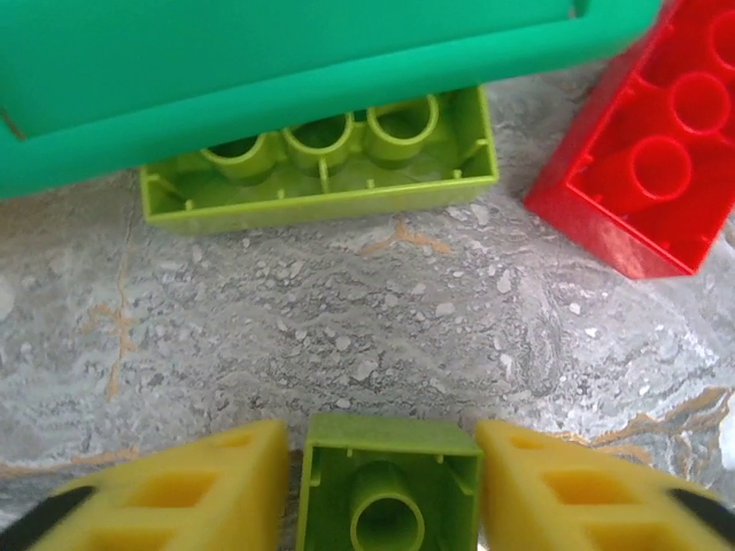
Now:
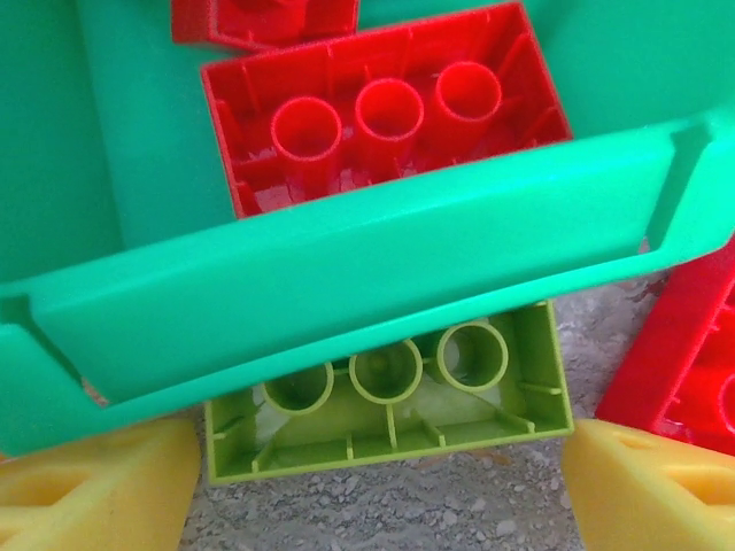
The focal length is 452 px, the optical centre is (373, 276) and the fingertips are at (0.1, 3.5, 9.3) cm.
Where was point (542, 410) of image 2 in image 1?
[469, 161]
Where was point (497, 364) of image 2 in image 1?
[426, 118]
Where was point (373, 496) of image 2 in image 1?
[317, 280]
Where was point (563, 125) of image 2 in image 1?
out of view
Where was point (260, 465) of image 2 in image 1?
[193, 205]
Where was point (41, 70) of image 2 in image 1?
out of view
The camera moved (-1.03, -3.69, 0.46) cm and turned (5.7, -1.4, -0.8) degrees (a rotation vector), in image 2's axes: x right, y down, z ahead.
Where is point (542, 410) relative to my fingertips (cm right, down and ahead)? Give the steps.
In image 1: (469, 161)
Lens distortion: small
Without the rotation = (469, 161) rotated by (-5.7, 1.4, 0.8) degrees = (480, 209)
Shift in y = 209 - 410 = -201 px
Pixels from centre = 209 - 276 = -67 px
Depth = (focal length * move down - pixels from centre * move ahead) / shift = (452 * (-3.69) - (-67) * 0.46) / (-201) = (-1667.88 - (-30.82)) / (-201) = -1637.06 / (-201) = 8.1 cm
Right of the camera = (x - centre x) * depth / focal length = (542 - 373) * 8.1 / 452 = 3.0 cm
Down from the camera = (y - centre y) * depth / focal length = (410 - 276) * 8.1 / 452 = 2.4 cm
From the fingertips = (right, down, depth) - fingertips = (3.0, 2.4, 8.1) - (0.1, 3.5, 9.3) = (2.9, -1.1, -1.2) cm
Would closing now pinch that exact spot? maybe
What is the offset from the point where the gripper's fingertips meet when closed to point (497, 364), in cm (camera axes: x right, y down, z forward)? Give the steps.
In image 1: (426, 118)
Lens distortion: small
Without the rotation = (426, 118) rotated by (-5.7, 1.4, 0.8) degrees = (437, 167)
Shift in y = 167 - 364 = -197 px
Pixels from centre = 167 - 276 = -109 px
Depth = (focal length * move down - pixels from centre * move ahead) / shift = (452 * (-3.69) - (-109) * 0.46) / (-197) = (-1667.88 - (-50.14)) / (-197) = -1617.74 / (-197) = 8.2 cm
Right of the camera = (x - centre x) * depth / focal length = (497 - 373) * 8.2 / 452 = 2.2 cm
Down from the camera = (y - centre y) * depth / focal length = (364 - 276) * 8.2 / 452 = 1.6 cm
From the fingertips = (right, down, depth) - fingertips = (2.2, 1.6, 8.2) - (0.1, 3.5, 9.3) = (2.1, -1.9, -1.1) cm
Would closing now pinch that exact spot? no
